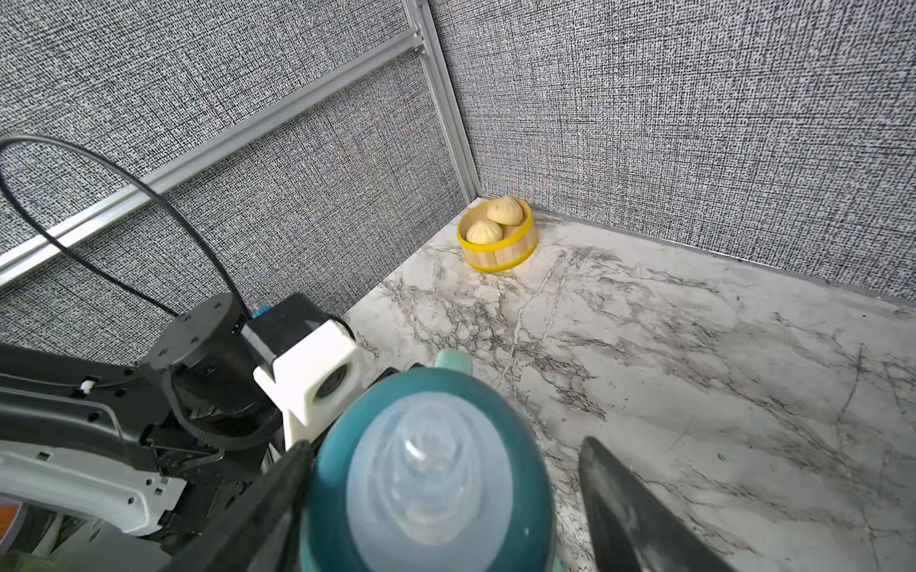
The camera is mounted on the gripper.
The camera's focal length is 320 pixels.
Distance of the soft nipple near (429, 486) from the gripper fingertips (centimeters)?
2.0

